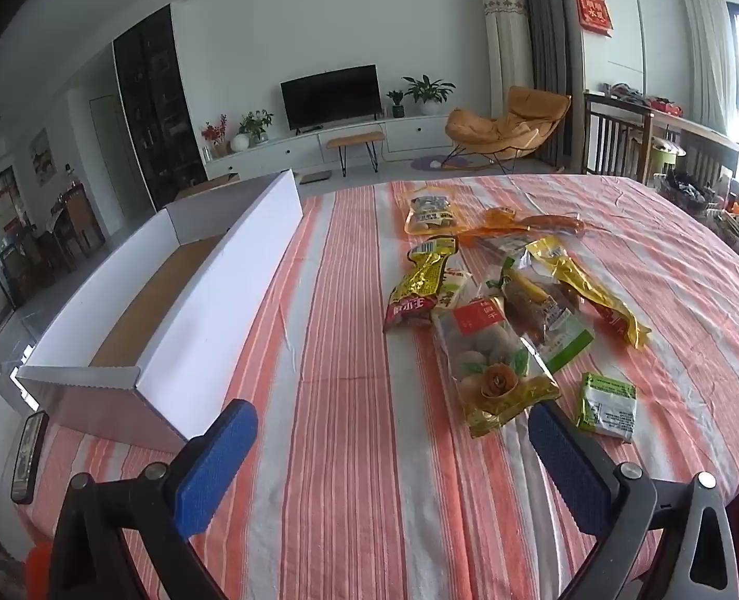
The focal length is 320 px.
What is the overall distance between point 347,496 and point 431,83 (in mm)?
3012

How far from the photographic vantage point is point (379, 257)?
41.5 centimetres

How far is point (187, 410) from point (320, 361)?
0.128m

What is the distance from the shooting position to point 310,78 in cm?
228.6

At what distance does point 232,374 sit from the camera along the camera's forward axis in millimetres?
289

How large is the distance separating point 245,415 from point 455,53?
3.116 metres

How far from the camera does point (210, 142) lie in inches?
101.47

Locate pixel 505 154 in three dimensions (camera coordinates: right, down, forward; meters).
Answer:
(0.792, -0.873, 1.628)

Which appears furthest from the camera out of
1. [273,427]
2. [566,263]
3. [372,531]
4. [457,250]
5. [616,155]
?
[616,155]

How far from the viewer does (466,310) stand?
23.9 cm

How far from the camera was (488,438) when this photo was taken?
20.0 cm

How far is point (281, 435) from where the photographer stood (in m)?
0.231

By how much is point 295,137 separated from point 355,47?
993 millimetres

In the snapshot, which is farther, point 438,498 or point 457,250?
point 457,250

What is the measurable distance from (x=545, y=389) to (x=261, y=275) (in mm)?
339

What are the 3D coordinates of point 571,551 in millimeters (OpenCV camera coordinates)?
(120, 154, 118)

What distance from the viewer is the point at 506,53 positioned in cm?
187.1

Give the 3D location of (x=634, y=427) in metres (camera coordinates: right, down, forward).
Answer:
(0.202, 0.098, 0.168)

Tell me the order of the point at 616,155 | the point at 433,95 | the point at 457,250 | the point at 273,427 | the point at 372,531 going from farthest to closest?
the point at 433,95 > the point at 616,155 > the point at 457,250 > the point at 273,427 > the point at 372,531

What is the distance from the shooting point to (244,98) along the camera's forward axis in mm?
2370

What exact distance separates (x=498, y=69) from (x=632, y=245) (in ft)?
8.557

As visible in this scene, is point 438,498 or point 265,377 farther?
point 265,377

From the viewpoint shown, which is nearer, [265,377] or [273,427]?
[273,427]
